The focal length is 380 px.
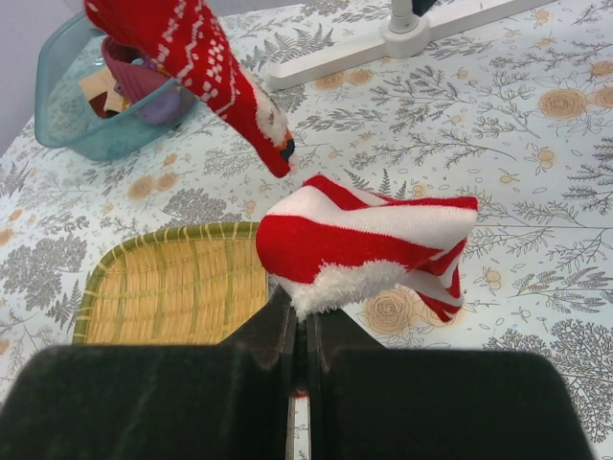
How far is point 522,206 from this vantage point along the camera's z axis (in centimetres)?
32.6

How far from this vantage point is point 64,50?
658mm

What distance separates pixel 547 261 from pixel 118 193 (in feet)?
1.660

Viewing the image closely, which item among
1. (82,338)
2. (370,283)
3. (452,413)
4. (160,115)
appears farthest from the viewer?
(160,115)

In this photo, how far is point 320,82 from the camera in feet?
1.600

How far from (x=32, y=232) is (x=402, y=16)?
1.878 ft

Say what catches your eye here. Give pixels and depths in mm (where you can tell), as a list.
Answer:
- red-and-white striped sock (373, 244): 103 mm
- red patterned sock (201, 58)

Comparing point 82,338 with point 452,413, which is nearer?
point 452,413

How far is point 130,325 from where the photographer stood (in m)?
0.387

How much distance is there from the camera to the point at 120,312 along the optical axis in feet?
1.293

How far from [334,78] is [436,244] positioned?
1.406 ft

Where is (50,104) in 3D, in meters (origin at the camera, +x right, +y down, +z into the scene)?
(-0.391, -0.197, 0.567)

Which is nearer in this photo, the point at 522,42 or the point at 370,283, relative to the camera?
the point at 370,283

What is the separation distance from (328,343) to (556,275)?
0.934ft

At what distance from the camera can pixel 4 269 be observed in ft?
1.683

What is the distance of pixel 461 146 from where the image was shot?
37.4cm

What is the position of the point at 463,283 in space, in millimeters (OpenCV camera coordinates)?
(130, 41, 312)

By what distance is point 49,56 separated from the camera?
63.2cm
